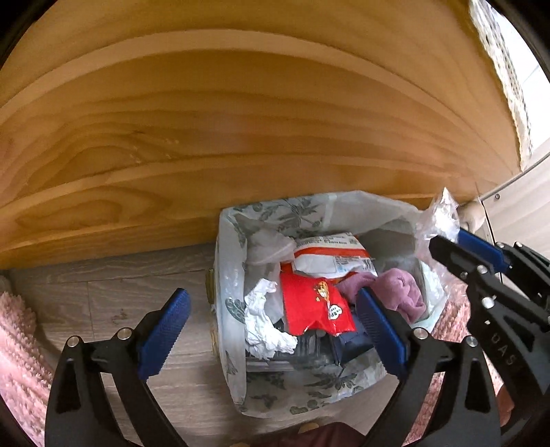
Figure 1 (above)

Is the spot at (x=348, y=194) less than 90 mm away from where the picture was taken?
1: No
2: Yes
1
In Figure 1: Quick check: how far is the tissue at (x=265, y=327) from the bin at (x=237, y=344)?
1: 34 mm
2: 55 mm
1
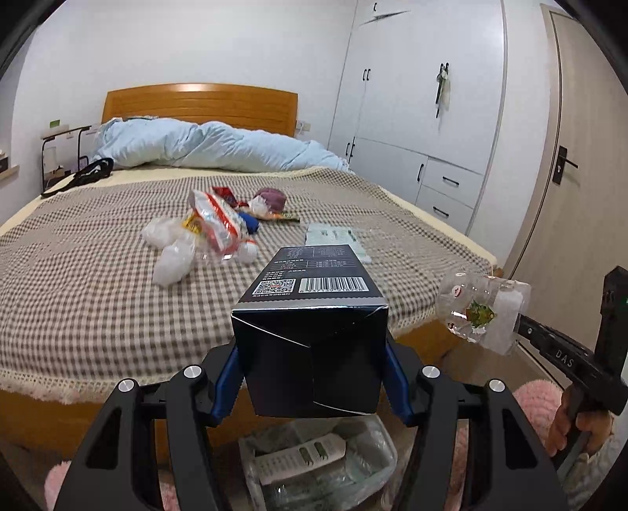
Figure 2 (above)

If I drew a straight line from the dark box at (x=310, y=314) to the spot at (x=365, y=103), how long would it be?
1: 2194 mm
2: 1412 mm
1
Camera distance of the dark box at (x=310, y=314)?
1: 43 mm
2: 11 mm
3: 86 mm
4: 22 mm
3
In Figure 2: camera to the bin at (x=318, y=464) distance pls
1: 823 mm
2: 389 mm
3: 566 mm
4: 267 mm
2
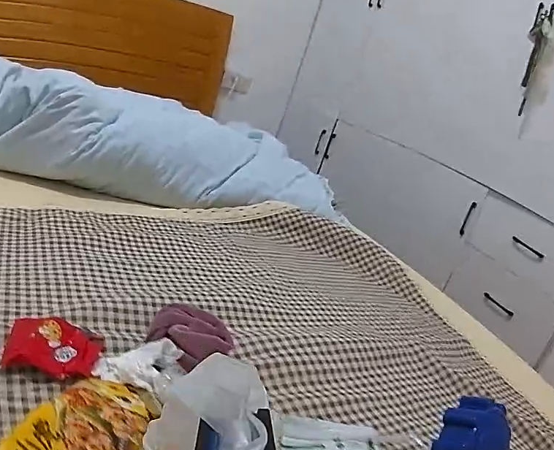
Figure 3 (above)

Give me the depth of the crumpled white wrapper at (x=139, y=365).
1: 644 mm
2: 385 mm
2
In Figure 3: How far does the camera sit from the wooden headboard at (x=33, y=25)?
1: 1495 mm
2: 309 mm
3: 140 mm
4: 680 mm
1
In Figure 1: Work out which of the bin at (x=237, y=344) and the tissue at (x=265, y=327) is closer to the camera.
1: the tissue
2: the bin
2
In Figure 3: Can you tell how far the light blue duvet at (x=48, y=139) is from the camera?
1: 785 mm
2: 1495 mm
1
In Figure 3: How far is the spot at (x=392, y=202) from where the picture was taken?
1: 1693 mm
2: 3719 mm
1
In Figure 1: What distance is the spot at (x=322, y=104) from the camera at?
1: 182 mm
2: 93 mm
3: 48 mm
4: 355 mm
2
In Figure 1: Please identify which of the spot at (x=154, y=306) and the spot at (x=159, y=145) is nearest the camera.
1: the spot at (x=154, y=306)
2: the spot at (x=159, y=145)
2
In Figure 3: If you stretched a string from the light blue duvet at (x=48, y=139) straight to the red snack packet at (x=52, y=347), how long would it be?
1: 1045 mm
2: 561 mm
2
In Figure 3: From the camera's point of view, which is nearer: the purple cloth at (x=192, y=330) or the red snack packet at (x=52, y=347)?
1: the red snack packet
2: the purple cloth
1
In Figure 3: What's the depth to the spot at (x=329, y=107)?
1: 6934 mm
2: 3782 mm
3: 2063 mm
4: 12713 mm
3
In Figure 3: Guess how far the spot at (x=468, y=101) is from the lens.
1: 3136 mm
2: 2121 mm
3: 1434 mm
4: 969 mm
3
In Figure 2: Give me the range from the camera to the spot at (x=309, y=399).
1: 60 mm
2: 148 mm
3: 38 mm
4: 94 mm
4
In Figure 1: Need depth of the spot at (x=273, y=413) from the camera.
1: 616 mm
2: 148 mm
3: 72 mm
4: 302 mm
2
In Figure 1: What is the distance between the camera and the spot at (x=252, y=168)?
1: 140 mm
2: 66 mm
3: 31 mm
1
